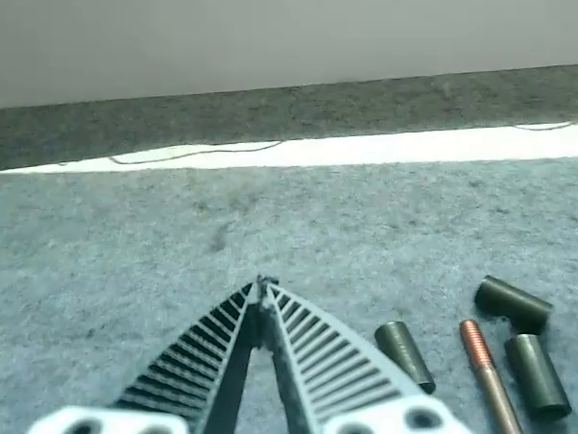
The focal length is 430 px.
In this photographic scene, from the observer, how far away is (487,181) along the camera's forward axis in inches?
12.46

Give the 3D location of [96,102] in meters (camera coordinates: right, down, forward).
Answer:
(-0.208, -0.124, 0.468)

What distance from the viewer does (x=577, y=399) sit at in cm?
20.0

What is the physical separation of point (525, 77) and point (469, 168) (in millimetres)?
163

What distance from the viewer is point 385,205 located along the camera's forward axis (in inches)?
12.09

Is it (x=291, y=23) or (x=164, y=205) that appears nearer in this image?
(x=164, y=205)

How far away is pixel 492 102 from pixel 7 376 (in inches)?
16.49

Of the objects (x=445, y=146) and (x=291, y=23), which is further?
(x=291, y=23)

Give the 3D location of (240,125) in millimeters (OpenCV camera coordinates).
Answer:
(-46, -86, 406)

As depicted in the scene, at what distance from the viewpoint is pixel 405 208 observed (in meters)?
0.303

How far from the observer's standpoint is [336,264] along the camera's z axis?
271 millimetres

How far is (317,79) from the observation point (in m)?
0.450

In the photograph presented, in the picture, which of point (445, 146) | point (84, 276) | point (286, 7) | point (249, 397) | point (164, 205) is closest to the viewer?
point (249, 397)

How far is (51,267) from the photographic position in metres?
0.292

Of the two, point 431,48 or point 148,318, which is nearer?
point 148,318

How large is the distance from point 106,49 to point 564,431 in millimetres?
470

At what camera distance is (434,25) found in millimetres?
413

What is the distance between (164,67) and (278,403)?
36.0 centimetres

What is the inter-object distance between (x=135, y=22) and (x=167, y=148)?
133 millimetres

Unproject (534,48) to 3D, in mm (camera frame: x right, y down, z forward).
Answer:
(238, -164, 425)

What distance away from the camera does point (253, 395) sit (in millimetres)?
214

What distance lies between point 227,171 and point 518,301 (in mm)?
228

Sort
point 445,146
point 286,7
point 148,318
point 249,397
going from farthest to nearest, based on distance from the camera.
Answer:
1. point 286,7
2. point 445,146
3. point 148,318
4. point 249,397
